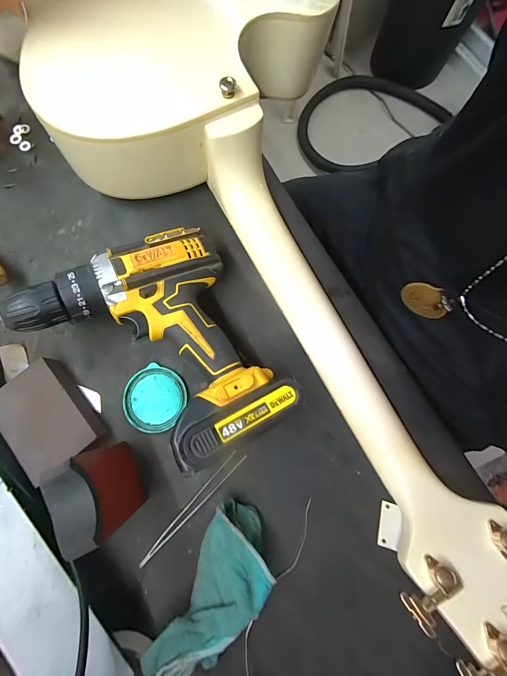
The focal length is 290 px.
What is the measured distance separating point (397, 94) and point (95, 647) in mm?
1767

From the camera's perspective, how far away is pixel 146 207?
33.7 cm

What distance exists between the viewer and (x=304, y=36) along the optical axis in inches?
11.63

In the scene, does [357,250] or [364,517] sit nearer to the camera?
[364,517]

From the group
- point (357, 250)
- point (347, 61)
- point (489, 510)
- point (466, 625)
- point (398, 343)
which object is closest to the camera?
point (466, 625)

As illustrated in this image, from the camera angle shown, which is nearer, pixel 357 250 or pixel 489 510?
pixel 489 510

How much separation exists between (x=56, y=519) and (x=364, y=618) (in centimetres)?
27.0

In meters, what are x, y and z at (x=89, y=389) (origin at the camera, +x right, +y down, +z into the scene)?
(-0.173, 0.054, 0.290)

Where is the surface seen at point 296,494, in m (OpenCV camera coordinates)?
(0.038, 0.149, 0.285)

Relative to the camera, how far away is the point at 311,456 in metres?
0.292

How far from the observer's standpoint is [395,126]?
123.0 cm

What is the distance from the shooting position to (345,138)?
119.8cm

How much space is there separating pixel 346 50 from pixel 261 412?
159.0 cm

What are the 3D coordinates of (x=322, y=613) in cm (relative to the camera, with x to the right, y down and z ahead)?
(5.6, 23.4, 25.7)

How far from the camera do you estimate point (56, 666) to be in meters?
0.189

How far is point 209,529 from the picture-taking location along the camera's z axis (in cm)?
24.7

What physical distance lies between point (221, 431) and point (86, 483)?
0.328 ft

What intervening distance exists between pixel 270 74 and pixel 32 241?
0.323 meters

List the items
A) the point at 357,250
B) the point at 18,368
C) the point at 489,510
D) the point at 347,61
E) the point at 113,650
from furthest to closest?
the point at 347,61 → the point at 357,250 → the point at 18,368 → the point at 489,510 → the point at 113,650

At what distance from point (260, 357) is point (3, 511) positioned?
0.254 metres

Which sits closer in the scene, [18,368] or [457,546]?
[457,546]

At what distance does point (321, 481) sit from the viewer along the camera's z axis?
28.9cm

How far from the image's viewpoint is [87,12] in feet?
0.822
